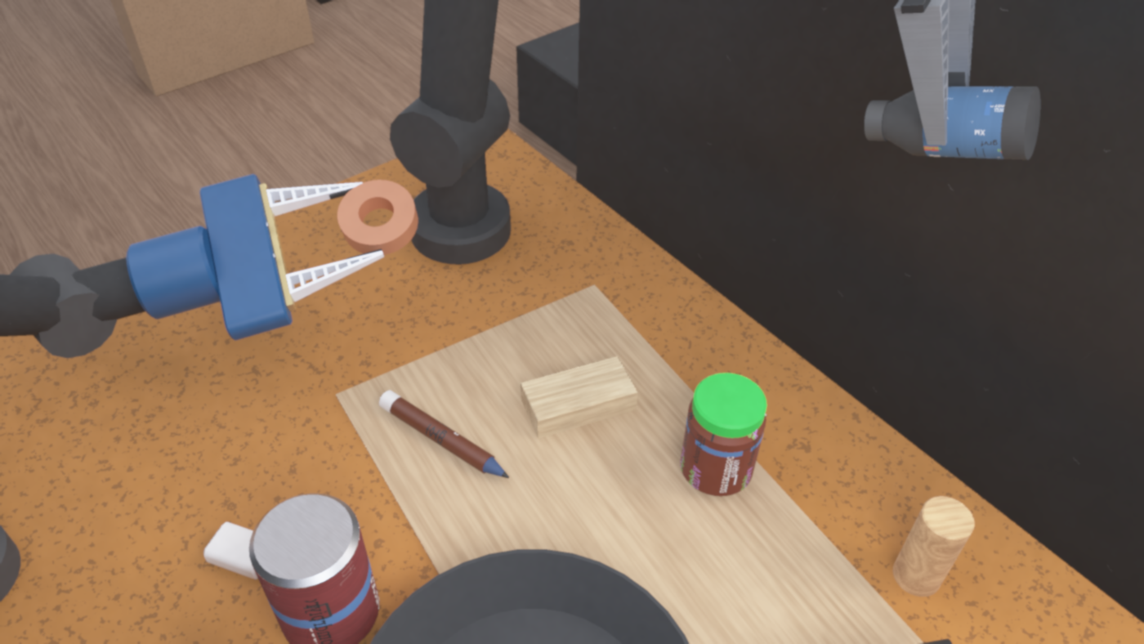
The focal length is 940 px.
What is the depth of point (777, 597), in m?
0.73
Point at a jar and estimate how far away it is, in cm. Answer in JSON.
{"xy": [723, 434], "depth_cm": 72.9}
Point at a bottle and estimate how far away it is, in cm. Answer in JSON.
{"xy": [967, 122], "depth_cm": 65.7}
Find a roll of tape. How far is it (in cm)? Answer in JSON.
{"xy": [372, 200], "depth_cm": 85.7}
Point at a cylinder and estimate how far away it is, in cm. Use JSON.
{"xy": [933, 545], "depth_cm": 68.3}
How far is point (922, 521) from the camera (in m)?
0.68
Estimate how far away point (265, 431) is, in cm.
83.7
